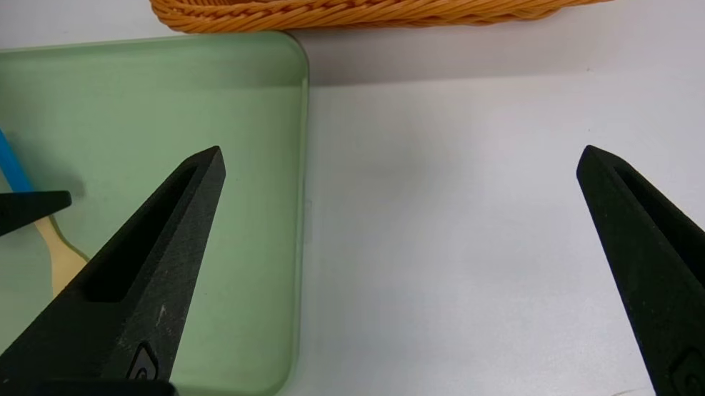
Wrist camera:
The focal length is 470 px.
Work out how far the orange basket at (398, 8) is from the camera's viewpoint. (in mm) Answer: Approximately 245 millimetres.
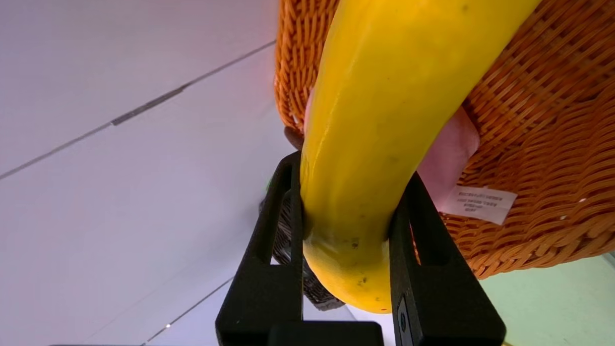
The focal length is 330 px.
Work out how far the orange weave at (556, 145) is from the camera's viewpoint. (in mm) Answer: Approximately 167 millimetres.
